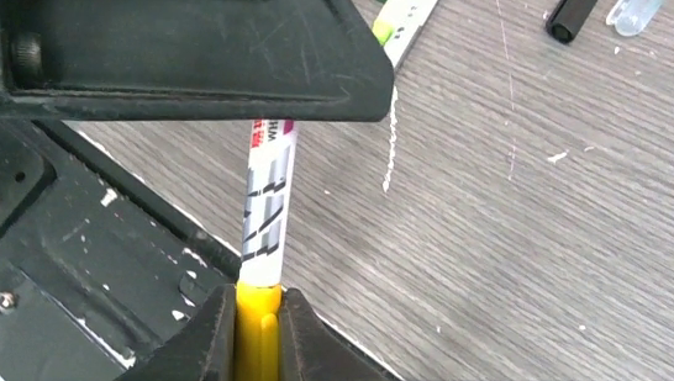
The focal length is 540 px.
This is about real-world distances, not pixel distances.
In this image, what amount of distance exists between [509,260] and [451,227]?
0.086 ft

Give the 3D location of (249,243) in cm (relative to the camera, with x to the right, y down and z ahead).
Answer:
(-2.0, 1.2, 12.0)

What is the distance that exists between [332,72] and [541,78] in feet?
0.56

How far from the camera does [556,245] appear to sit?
225 millimetres

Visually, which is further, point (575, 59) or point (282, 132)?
point (575, 59)

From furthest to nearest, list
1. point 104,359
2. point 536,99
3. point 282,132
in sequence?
point 536,99, point 104,359, point 282,132

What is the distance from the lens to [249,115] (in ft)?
0.33

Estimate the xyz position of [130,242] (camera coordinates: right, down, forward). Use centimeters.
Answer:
(-9.8, 2.4, 24.3)

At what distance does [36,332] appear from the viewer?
8.98 inches

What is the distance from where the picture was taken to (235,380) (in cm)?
12.0

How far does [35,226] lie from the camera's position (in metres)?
0.25

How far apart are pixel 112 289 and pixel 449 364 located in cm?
15.1

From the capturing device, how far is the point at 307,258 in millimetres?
233

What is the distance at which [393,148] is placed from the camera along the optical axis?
24.8 cm

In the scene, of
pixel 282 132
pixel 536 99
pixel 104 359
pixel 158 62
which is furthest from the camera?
pixel 536 99

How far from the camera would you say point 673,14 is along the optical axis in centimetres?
25.9

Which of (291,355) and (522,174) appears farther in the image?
(522,174)

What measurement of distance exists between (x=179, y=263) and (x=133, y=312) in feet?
0.10

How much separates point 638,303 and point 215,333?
178 mm

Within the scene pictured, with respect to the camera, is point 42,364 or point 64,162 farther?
point 64,162

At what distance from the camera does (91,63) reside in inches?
3.28

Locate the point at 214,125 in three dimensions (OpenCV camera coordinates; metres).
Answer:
(-0.062, -0.032, 0.264)

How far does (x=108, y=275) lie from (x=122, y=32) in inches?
7.12
